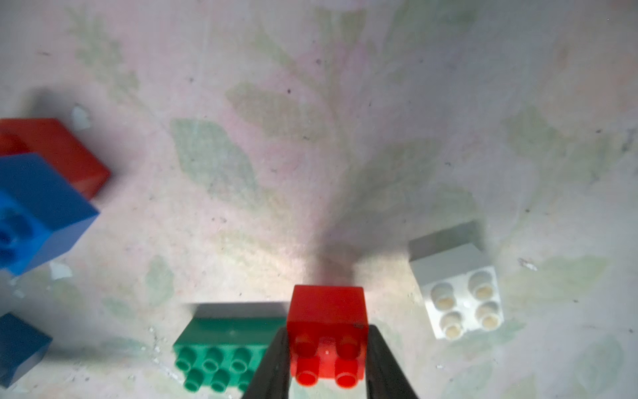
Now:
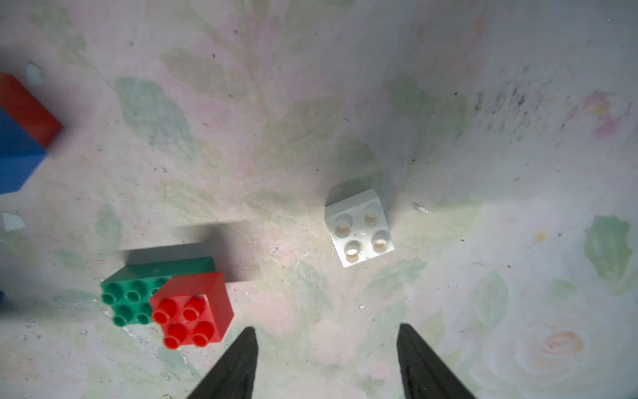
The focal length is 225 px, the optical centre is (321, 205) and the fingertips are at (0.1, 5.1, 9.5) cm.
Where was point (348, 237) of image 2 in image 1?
[449, 309]
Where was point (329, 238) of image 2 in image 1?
[411, 296]
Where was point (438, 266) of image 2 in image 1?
[539, 328]
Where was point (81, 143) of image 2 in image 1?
[132, 191]
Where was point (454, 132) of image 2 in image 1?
[587, 178]
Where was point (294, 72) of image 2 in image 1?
[388, 109]
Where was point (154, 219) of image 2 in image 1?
[209, 271]
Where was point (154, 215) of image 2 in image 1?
[209, 267]
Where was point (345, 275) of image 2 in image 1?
[424, 334]
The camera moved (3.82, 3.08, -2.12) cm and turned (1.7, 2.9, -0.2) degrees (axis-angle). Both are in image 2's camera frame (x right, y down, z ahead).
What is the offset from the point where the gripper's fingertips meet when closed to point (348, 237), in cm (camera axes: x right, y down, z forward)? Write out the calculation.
Match in image 1: (449, 309)
Lens distortion: small
With the camera's turn undone = (449, 309) rotated by (-1.7, -2.9, 0.2) degrees = (436, 315)
Disparity in x = 436 - 348 = 88 px
Pixels from centre = 436 - 321 = 115 px
Depth = (focal length * move right - pixels from centre * move ahead) / disparity = (225 * 3.82 - 115 * (-2.12)) / 88 = (859.5 - (-243.8)) / 88 = 1103.3 / 88 = 12.5 cm
Right of the camera = (x - centre x) * depth / focal length = (348 - 321) * 12.5 / 225 = 1.5 cm
Down from the camera = (y - centre y) * depth / focal length = (237 - 205) * 12.5 / 225 = 1.8 cm
From the fingertips = (right, down, depth) - fingertips = (1.5, 1.8, 12.5) - (0.1, 5.1, 9.5) = (1.4, -3.3, 3.0) cm
If I closed now, would that point be between the fingertips? no
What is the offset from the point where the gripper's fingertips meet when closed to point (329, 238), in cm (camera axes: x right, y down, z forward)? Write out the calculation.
Match in image 1: (411, 296)
Lens distortion: small
With the camera's turn undone = (411, 296) rotated by (-1.7, -2.9, 0.2) degrees = (399, 302)
Disparity in x = 399 - 329 = 70 px
Pixels from centre = 399 - 321 = 78 px
Depth = (focal length * move right - pixels from centre * move ahead) / disparity = (225 * 3.82 - 78 * (-2.12)) / 70 = (859.5 - (-165.36)) / 70 = 1024.86 / 70 = 14.6 cm
Right of the camera = (x - centre x) * depth / focal length = (329 - 321) * 14.6 / 225 = 0.5 cm
Down from the camera = (y - centre y) * depth / focal length = (238 - 205) * 14.6 / 225 = 2.1 cm
From the fingertips = (right, down, depth) - fingertips = (0.5, 2.1, 14.6) - (0.1, 5.1, 9.5) = (0.4, -3.0, 5.1) cm
If I closed now, would that point be between the fingertips? no
